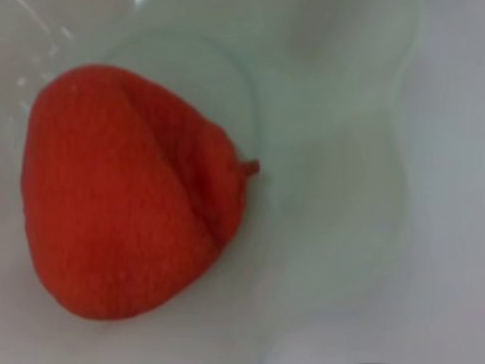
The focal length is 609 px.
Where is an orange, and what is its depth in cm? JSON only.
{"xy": [125, 187], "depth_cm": 18.9}
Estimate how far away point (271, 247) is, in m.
0.22
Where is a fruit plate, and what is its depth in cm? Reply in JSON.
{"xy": [352, 73], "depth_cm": 21.1}
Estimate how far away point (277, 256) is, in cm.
21.7
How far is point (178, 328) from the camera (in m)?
0.21
